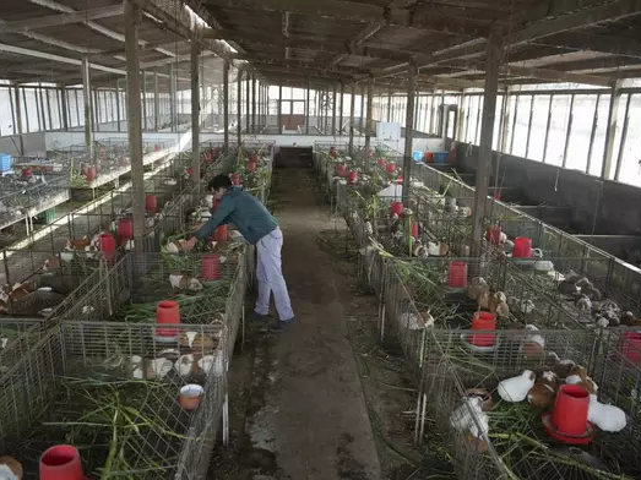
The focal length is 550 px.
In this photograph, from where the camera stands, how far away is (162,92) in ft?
124

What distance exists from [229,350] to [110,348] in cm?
119

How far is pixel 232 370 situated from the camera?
6.57 metres

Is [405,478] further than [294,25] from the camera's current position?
No

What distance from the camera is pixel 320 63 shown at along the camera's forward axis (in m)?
17.3

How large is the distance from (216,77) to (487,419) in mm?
32521

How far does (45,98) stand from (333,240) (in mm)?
21288

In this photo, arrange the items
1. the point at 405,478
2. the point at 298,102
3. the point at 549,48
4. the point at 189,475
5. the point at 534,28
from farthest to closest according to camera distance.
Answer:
the point at 298,102 → the point at 549,48 → the point at 534,28 → the point at 405,478 → the point at 189,475

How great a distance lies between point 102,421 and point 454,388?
2.62m

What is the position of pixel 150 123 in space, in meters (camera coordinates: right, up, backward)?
(-11.81, 8.11, -37.76)

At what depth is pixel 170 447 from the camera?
12.1 ft

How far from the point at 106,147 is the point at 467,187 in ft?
48.2

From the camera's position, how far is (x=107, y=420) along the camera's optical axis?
3.94 metres

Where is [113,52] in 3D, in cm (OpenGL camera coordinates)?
(-719, 653, -1885)

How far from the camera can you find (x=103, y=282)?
5.80 m

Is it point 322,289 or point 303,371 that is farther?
point 322,289

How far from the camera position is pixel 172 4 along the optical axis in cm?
942

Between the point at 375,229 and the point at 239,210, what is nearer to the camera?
the point at 239,210

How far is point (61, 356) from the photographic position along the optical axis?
450 centimetres

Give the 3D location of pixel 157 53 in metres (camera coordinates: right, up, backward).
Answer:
(-6.26, 7.18, -20.94)

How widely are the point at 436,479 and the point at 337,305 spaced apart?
4.32 m

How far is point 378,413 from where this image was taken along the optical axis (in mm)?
5821

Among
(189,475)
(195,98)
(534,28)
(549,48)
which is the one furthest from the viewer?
(195,98)
